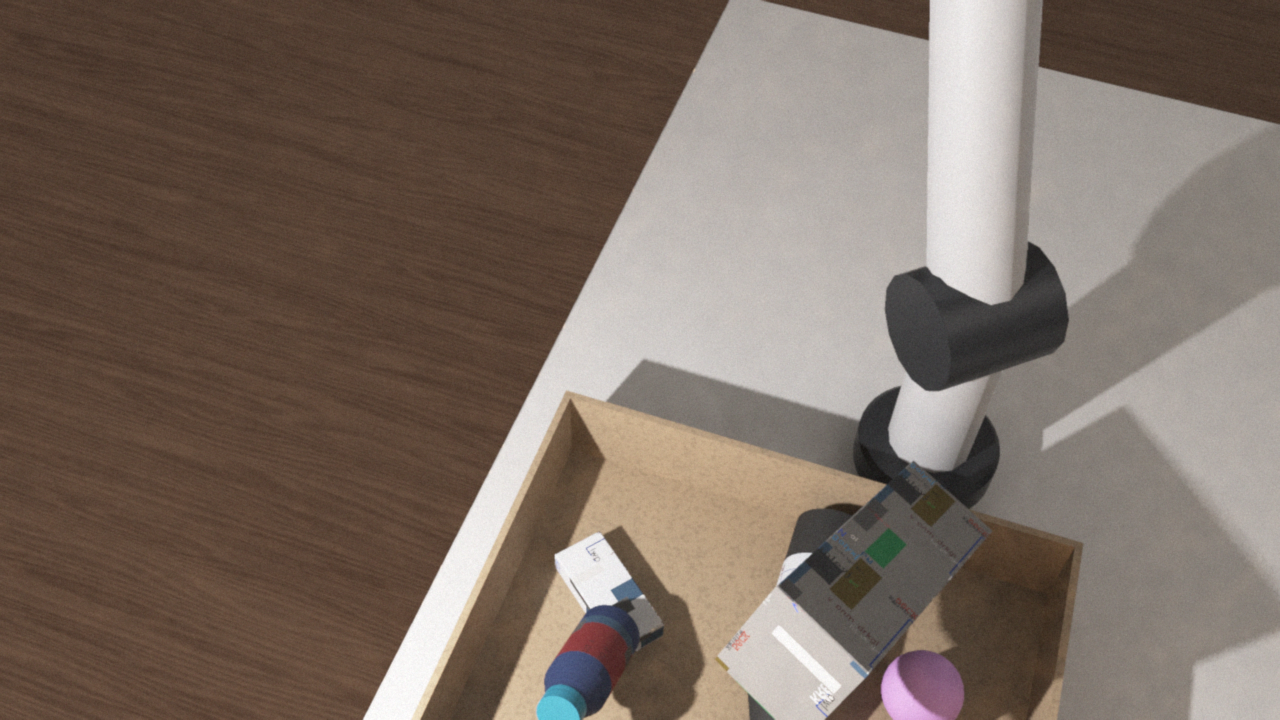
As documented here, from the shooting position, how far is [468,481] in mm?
2046

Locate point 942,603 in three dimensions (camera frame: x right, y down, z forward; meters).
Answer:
(0.230, 0.185, 0.986)

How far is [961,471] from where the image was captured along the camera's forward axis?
1021 millimetres

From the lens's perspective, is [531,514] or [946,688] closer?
[946,688]

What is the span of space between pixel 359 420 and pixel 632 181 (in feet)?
2.340

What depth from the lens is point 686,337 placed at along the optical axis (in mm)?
1141

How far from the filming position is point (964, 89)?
0.796m

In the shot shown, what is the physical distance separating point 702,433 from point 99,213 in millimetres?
1762

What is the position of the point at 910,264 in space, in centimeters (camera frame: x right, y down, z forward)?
(25.0, -8.8, 120.0)

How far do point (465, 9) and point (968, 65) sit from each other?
7.001 feet

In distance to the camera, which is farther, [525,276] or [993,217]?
[525,276]

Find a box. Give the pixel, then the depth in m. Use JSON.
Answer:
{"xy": [607, 584], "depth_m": 0.964}

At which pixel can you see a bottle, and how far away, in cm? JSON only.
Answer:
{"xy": [589, 664], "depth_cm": 85.7}

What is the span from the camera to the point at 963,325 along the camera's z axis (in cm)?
86.7

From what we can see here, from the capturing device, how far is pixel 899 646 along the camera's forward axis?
0.963m

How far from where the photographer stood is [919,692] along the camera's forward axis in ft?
2.906

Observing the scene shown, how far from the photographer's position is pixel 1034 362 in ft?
3.720

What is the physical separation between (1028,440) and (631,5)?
192.4cm
